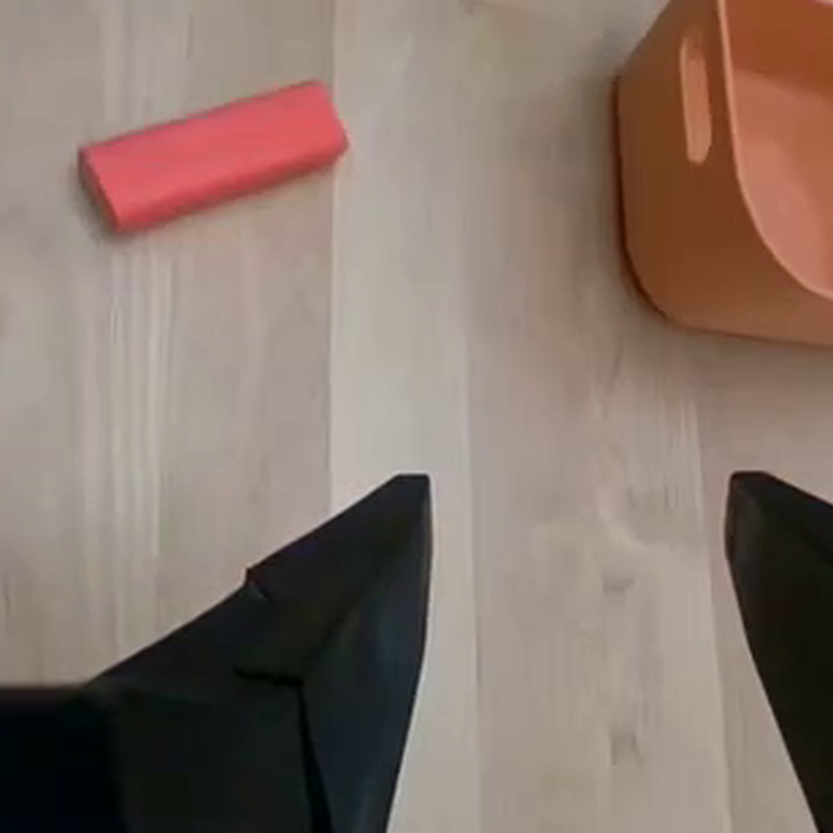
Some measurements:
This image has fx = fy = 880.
Q: Is the red block at pixel (209, 158) narrow enough relative to a 0.01 m gripper opening?
A) Yes
B) No
A: B) No
Q: Which direction must the red block at pixel (209, 158) be moved, horizontally, to be centred in the photograph?
A) left
B) right
A: B) right
